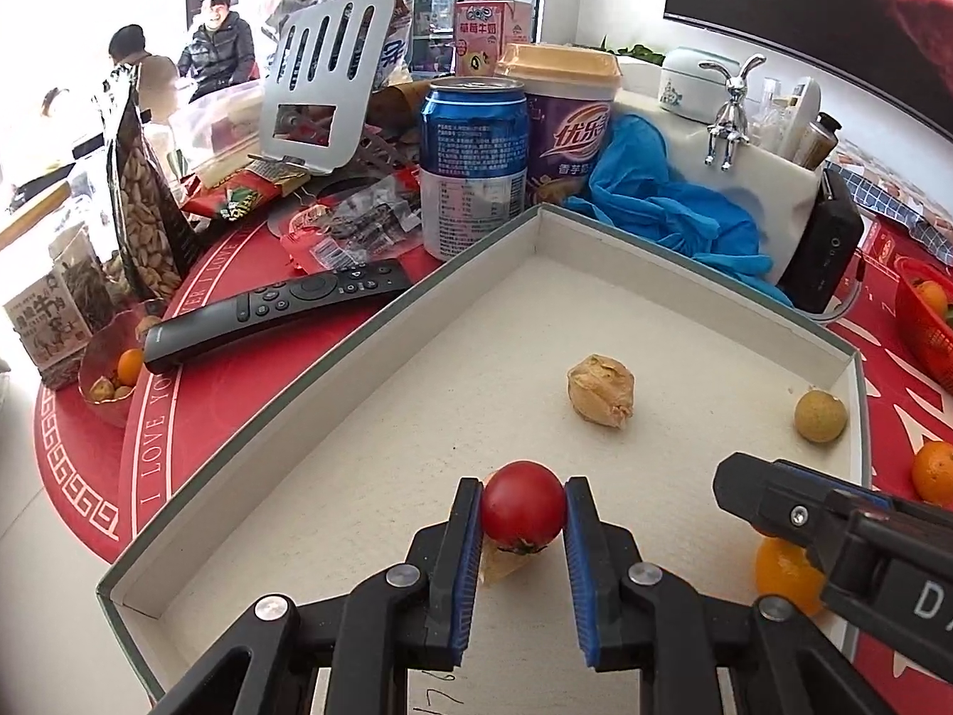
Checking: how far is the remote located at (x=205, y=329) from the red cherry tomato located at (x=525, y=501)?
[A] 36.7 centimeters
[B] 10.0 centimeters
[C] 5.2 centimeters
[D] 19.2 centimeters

D

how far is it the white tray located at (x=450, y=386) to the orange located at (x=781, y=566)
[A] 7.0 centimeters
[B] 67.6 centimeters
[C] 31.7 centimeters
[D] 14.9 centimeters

D

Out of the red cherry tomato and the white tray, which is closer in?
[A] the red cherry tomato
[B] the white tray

A

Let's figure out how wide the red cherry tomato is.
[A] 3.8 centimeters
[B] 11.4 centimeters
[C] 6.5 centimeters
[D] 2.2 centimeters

D

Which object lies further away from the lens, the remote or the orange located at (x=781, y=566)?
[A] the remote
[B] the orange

A

